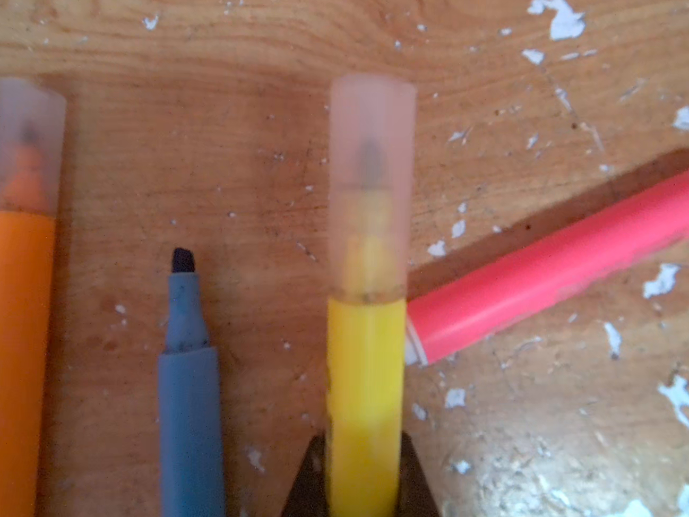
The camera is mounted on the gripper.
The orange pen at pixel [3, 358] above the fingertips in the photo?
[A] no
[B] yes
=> B
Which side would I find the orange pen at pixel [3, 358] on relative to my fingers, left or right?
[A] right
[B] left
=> B
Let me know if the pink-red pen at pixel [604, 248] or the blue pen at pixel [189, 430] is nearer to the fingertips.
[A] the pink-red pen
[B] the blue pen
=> B
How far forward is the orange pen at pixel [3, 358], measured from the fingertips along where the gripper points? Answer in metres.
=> 0.013 m
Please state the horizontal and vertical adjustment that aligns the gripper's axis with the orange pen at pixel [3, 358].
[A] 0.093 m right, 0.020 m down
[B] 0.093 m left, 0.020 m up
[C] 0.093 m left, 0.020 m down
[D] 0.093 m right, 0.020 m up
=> B
